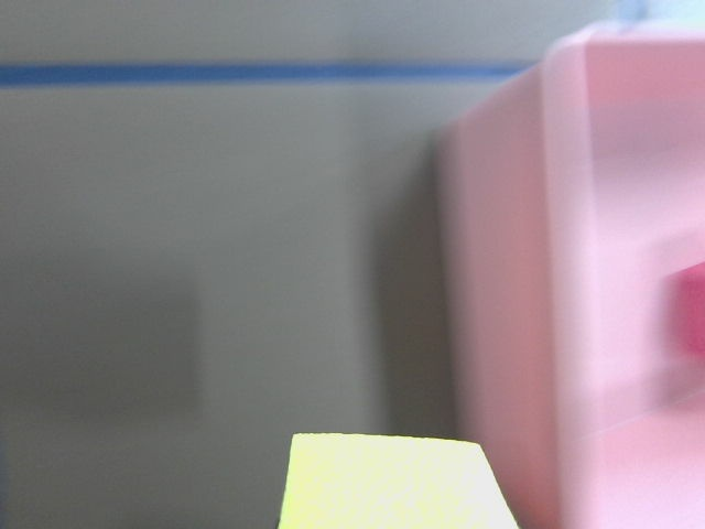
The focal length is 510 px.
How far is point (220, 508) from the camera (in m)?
0.260
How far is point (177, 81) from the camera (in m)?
0.247
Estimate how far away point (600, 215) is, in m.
0.340
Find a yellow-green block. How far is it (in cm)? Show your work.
Location: (360, 482)
Edges: (286, 481), (495, 481)
Apparent span = 495 − 286 = 209 px
Actual span ≈ 4.5 cm
Depth = focal length × actual span / apparent span = 510 × 4.5 / 209 = 11.0 cm
